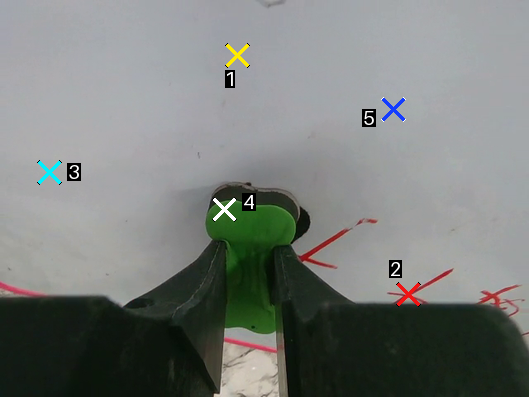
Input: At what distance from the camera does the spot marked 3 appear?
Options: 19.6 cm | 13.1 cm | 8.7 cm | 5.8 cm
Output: 13.1 cm
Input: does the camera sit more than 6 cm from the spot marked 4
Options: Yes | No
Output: Yes
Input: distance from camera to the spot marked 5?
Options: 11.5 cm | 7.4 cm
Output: 11.5 cm
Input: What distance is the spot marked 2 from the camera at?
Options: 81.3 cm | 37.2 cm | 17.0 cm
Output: 17.0 cm
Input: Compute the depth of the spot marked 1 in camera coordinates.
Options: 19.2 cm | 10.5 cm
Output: 10.5 cm
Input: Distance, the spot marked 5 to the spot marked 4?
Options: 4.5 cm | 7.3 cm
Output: 7.3 cm
